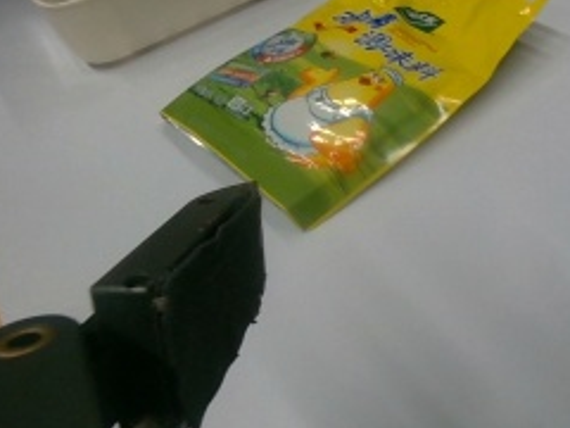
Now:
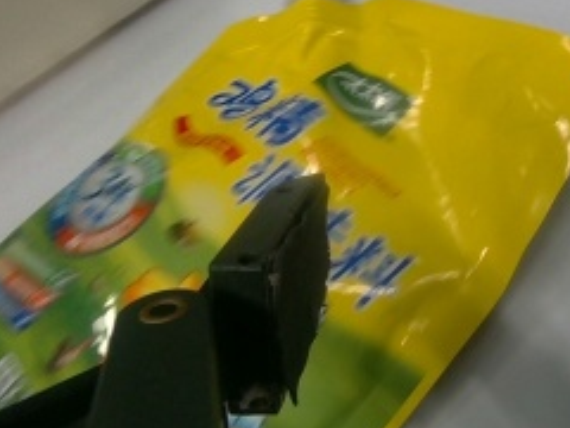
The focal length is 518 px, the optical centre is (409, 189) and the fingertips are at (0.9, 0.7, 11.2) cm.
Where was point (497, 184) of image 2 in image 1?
[484, 44]
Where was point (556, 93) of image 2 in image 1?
[516, 6]
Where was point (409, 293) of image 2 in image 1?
[442, 79]
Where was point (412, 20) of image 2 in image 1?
out of view
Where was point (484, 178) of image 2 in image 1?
[478, 43]
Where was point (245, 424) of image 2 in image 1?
[365, 113]
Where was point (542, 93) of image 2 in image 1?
[509, 8]
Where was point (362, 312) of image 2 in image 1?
[421, 82]
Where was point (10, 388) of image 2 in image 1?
[241, 106]
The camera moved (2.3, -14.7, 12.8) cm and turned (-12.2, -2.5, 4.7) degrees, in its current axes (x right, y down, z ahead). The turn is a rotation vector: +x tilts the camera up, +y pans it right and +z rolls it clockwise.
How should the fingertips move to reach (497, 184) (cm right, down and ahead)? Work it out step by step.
Same point in image 1: (484, 44)
Lens distortion: small
Corrected for the turn = (484, 44) rotated by (12.2, 2.5, -4.7) degrees = (497, -94)
Shift in y = -94 − 184 = -278 px
Pixels from centre = -94 − 189 = -283 px
Depth = (focal length × move down − pixels from centre × move ahead) / shift = (518 × (-14.7) − (-283) × 12.8) / (-278) = (-7614.6 − (-3622.4)) / (-278) = -3992.2 / (-278) = 14.4 cm
Right of the camera = (x − centre x) × depth / focal length = (497 − 409) × 14.4 / 518 = 2.4 cm
Down from the camera = (y − centre y) × depth / focal length = (184 − 189) × 14.4 / 518 = -0.1 cm
Offset = (right, down, depth) − fingertips = (2.4, -0.1, 14.4) − (0.9, 0.7, 11.2) = (1.5, -0.8, 3.2) cm
If I closed now, would that point be between the fingertips? no
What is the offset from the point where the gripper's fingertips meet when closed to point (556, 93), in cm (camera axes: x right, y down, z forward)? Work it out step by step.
Same point in image 1: (516, 6)
Lens distortion: small
Corrected for the turn = (516, 6) rotated by (12.2, 2.5, -4.7) degrees = (531, -144)
Shift in y = -144 − 93 = -237 px
Pixels from centre = -144 − 189 = -333 px
Depth = (focal length × move down − pixels from centre × move ahead) / shift = (518 × (-14.7) − (-333) × 12.8) / (-237) = (-7614.6 − (-4262.4)) / (-237) = -3352.2 / (-237) = 14.1 cm
Right of the camera = (x − centre x) × depth / focal length = (556 − 409) × 14.1 / 518 = 4.0 cm
Down from the camera = (y − centre y) × depth / focal length = (93 − 189) × 14.1 / 518 = -2.6 cm
Offset = (right, down, depth) − fingertips = (4.0, -2.6, 14.1) − (0.9, 0.7, 11.2) = (3.1, -3.3, 2.9) cm
If I closed now, would that point be between the fingertips? no
